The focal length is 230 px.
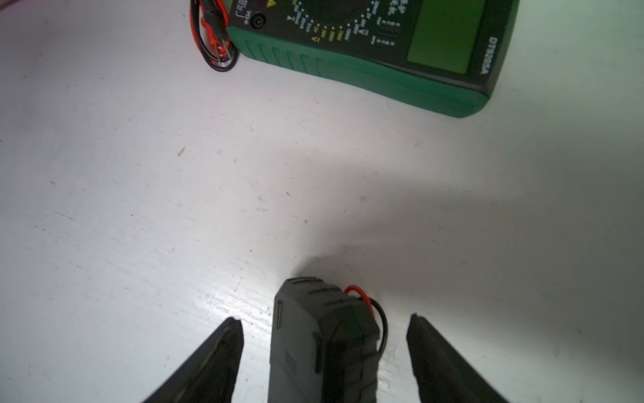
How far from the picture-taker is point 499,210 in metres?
0.142

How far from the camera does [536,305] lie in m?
0.136

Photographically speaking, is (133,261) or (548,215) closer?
(548,215)

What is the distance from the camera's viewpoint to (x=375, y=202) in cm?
15.0

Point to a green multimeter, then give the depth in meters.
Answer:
[365, 52], 0.131 meters

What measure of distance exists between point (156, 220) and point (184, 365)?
128mm

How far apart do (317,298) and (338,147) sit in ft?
0.298

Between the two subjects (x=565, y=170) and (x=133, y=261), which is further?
(x=133, y=261)

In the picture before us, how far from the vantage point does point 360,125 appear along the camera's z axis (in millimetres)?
155

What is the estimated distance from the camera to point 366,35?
0.431 feet

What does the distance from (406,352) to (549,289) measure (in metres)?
0.093

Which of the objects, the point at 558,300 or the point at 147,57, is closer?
the point at 558,300

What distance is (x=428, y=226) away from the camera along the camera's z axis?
0.146m

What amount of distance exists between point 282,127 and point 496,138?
0.464 ft

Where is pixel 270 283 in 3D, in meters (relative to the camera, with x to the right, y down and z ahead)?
(-0.036, 0.053, 0.153)

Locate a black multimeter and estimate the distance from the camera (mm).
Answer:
[323,341], 92 mm

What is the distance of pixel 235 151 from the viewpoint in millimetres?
162

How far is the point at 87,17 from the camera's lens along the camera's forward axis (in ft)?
0.602

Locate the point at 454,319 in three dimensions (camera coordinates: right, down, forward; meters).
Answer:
(0.082, 0.070, 0.141)
